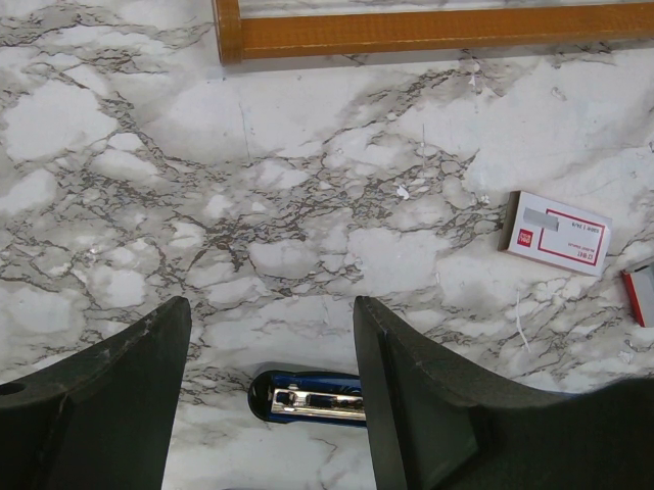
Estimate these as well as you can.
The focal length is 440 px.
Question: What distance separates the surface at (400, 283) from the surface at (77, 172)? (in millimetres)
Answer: roughly 196 mm

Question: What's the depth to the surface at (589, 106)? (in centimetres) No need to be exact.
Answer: roughly 31 cm

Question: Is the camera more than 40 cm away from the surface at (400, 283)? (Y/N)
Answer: N

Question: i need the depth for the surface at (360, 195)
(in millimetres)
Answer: roughly 269 mm

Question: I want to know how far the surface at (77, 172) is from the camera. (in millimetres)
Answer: roughly 232 mm

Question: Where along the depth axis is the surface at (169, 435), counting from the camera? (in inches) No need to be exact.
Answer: roughly 5 in

